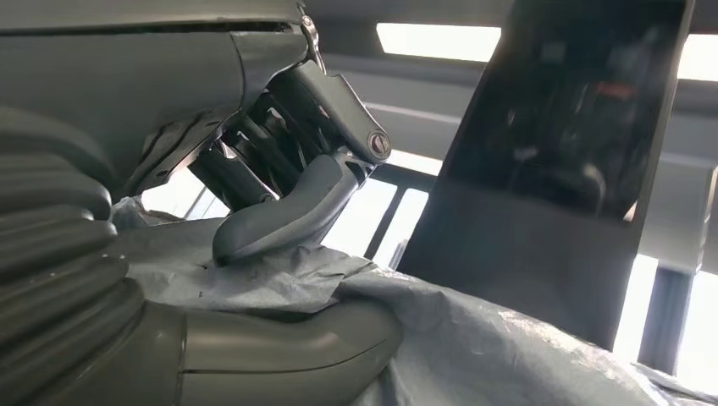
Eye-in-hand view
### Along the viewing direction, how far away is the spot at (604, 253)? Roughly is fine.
Depth: 23 cm.

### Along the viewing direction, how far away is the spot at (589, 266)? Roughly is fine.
Depth: 22 cm.

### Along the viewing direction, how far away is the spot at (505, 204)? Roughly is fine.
Depth: 26 cm.

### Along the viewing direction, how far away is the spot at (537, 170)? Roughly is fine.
Depth: 27 cm.

